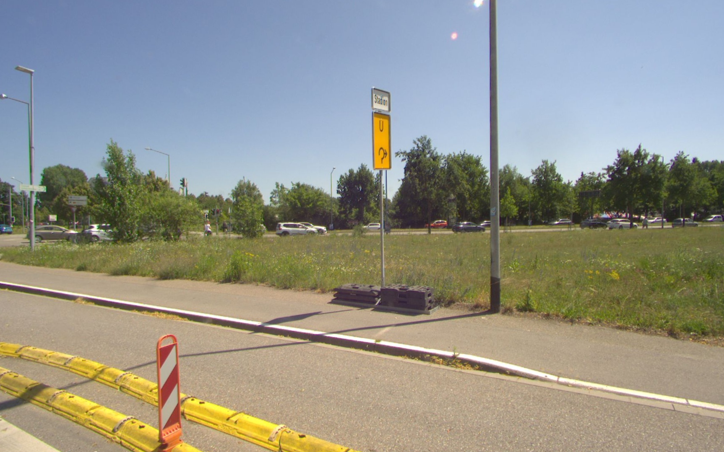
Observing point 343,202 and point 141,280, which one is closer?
point 141,280

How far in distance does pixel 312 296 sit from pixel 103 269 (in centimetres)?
823

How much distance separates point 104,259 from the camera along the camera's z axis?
1310cm

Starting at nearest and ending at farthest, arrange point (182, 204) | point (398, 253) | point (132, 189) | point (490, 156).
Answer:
point (490, 156) → point (398, 253) → point (132, 189) → point (182, 204)

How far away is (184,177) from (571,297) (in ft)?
142

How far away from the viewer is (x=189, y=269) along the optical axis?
10984mm

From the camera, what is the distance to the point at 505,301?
6920 mm

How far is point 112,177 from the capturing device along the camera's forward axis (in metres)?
24.3

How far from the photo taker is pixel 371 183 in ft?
231

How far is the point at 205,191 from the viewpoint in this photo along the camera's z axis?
5914 cm

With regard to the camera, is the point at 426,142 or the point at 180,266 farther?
the point at 426,142

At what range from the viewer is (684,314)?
5744 mm

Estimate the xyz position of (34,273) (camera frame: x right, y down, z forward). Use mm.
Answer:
(-9776, 1374, 12149)

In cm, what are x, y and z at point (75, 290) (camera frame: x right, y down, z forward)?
(-651, 140, 928)

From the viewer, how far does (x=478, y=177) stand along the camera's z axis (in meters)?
73.1

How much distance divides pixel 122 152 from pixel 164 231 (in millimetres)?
5011

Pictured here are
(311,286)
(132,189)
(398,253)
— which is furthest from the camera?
(132,189)

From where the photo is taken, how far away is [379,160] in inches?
271

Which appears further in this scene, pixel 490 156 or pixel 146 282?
pixel 146 282

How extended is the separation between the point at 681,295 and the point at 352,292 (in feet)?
18.6

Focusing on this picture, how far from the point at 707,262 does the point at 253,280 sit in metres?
10.2

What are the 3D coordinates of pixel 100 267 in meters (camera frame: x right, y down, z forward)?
(-8.08, 1.22, 12.63)

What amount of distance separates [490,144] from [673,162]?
222 ft
